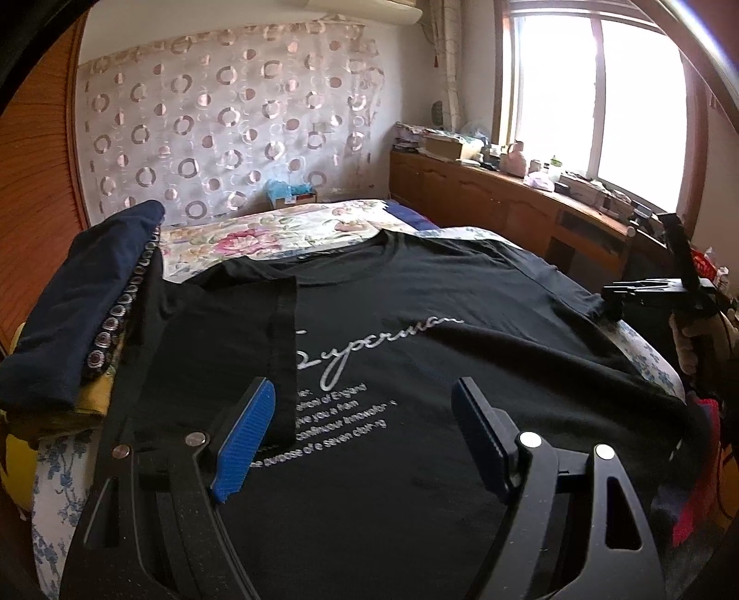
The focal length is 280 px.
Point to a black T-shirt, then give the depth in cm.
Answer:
[416, 369], 21.3 cm

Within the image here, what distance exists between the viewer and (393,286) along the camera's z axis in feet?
1.004

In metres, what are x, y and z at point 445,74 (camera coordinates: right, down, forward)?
(0.618, -1.760, 1.520)

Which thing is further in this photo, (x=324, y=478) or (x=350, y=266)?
(x=350, y=266)

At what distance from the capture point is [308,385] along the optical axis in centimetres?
19.7

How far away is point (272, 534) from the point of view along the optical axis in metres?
0.109

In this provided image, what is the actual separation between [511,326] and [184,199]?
198.9 cm

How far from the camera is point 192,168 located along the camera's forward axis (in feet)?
4.745

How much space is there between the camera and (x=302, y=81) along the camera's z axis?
1420 millimetres

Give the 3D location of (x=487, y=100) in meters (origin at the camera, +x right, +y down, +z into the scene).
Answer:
(0.884, -1.488, 1.471)

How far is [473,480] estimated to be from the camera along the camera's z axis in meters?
0.138

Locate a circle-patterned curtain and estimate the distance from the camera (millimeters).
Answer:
(222, 129), 1397 millimeters

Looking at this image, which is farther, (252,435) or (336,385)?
(336,385)

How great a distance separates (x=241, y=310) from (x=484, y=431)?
0.240 metres

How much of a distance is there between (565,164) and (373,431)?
1954 millimetres

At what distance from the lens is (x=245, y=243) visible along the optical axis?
990 mm

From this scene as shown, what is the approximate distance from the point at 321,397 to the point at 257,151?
191.7 cm

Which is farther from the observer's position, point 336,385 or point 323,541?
point 336,385

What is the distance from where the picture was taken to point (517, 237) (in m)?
1.322
